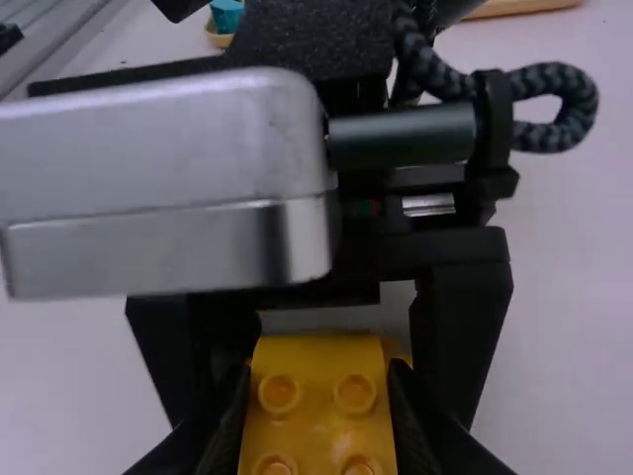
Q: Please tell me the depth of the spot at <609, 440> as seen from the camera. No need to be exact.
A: 12 centimeters
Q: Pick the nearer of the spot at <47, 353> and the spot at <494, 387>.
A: The spot at <494, 387>
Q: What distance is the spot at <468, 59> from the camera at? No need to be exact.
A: 30 centimeters
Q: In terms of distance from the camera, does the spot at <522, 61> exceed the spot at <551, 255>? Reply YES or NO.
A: YES
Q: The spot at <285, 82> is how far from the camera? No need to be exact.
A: 5 centimeters
